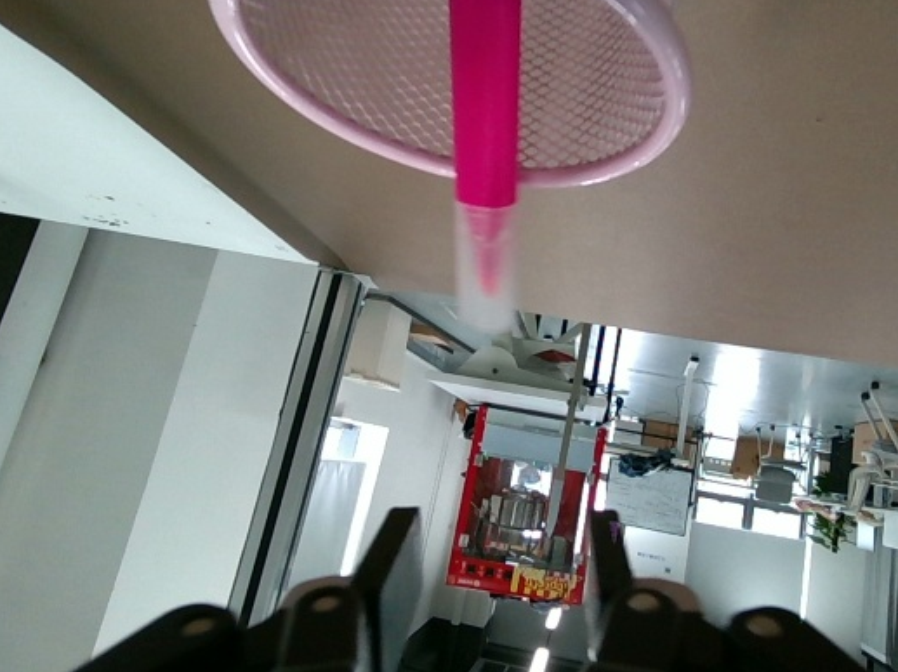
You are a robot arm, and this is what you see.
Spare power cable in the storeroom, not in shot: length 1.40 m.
Question: Distance, please: fingertips to the pink marker at column 483, row 61. Answer in cm. Digits only.
Answer: 11.2

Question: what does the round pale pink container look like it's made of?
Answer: Coated metal mesh.

Question: Tell me the up/down offset of the pink cup at column 574, row 157 relative to the end effector's line of sight in the wrist image. Answer in cm.
Answer: up: 9.5

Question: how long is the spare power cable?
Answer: The spare power cable is 1.40 m long.

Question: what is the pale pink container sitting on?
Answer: It's on a plain brown surface, like a tabletop.

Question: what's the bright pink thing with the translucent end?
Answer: It looks like a pink marker or pen.

Question: Along the tool's pointing axis, how far past the tip is the pink cup at column 574, row 157 (cm)? Digits only.
Answer: 0.9

